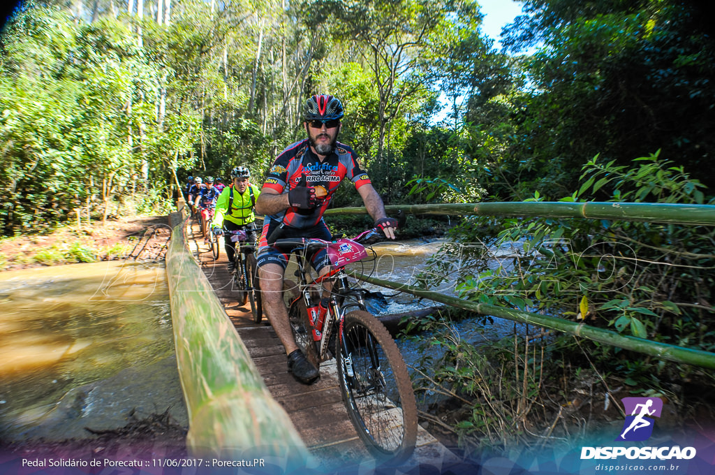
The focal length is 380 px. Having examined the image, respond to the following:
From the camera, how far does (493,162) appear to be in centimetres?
480

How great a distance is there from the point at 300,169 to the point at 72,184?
1083cm

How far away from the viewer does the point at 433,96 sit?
2098 cm

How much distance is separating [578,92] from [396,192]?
13763 millimetres

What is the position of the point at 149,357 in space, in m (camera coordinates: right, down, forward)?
(-1.92, 1.11, 3.52)

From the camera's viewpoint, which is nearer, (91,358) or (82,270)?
(91,358)

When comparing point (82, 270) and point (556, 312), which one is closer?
point (556, 312)

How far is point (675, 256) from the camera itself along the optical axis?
2.07m

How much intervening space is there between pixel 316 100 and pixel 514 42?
16.5 meters

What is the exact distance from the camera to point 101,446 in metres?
2.19

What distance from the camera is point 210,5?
2803 centimetres

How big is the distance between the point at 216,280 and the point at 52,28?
14350 millimetres

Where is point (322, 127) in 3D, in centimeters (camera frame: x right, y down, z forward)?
(-25, -77, 268)

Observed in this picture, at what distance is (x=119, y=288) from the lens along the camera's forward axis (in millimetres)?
6551

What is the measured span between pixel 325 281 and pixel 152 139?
15.6 m

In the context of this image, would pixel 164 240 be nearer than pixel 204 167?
Yes

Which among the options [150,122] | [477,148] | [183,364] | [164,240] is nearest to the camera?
[183,364]

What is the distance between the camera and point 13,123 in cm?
866

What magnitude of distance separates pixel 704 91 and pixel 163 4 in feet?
110

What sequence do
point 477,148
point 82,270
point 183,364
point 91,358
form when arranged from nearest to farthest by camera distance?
point 183,364
point 91,358
point 477,148
point 82,270

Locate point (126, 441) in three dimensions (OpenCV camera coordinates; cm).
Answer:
(-135, 119, 223)

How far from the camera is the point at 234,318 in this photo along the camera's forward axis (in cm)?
473

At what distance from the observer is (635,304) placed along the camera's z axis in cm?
207
